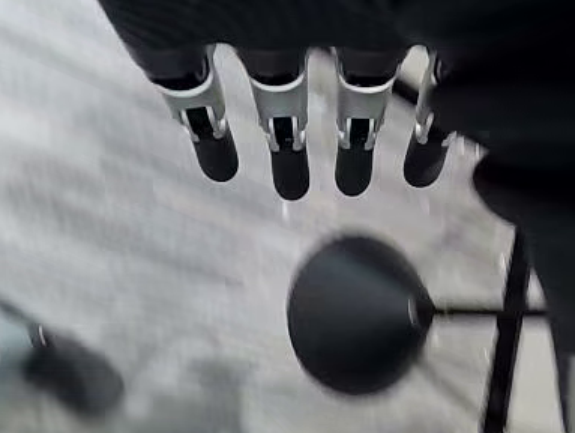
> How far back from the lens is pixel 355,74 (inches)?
5.4
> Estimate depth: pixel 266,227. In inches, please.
24.7
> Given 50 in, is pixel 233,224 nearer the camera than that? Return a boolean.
True
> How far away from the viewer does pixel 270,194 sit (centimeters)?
63.6
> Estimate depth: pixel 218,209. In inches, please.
23.8
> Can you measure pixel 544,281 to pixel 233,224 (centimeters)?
54.9
